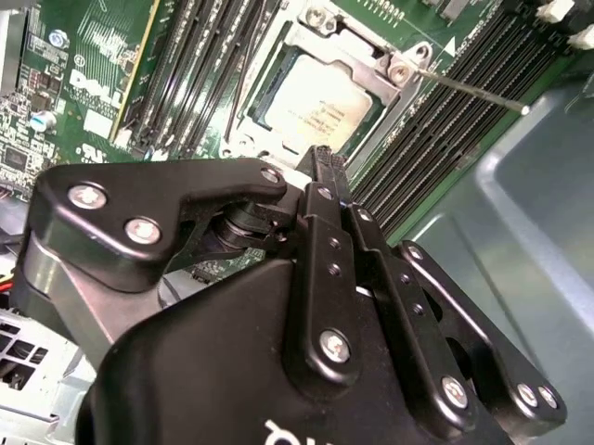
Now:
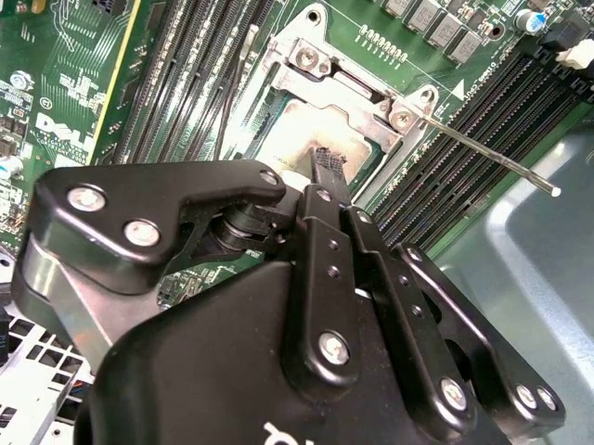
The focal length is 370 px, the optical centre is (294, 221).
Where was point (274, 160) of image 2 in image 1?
[285, 113]
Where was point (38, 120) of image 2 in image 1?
[72, 77]
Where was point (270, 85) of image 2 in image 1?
[283, 42]
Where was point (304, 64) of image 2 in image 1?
[313, 21]
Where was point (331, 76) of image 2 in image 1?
[337, 33]
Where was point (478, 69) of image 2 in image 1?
[467, 27]
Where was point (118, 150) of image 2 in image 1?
[143, 104]
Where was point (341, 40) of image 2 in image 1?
[344, 1]
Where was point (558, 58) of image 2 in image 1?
[537, 14]
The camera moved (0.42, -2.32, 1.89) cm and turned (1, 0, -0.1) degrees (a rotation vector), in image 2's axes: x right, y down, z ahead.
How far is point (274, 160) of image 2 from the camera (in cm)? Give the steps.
Same point in image 1: (285, 113)
Lens distortion: small
Corrected for the turn = (285, 113) rotated by (-1, 0, 0.1) degrees = (285, 120)
Parallax in y = 120 - 160 = -40 px
Pixels from centre = 120 - 221 = -101 px
Depth = (focal length * move down - pixels from centre * move ahead) / parallax = (370 * (-2.32) - (-101) * 1.89) / (-40) = (-858.4 - (-190.89)) / (-40) = -667.51 / (-40) = 16.7 cm
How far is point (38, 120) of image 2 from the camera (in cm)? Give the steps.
Same point in image 1: (72, 77)
Lens distortion: small
Corrected for the turn = (72, 77) rotated by (-1, 0, 0.1) degrees = (74, 84)
Parallax in x = 74 - 38 = 36 px
Pixels from centre = 74 - 294 = -220 px
Depth = (focal length * move right - pixels from centre * move ahead) / parallax = (370 * 0.42 - (-220) * 1.89) / 36 = (155.4 - (-415.8)) / 36 = 571.2 / 36 = 15.9 cm
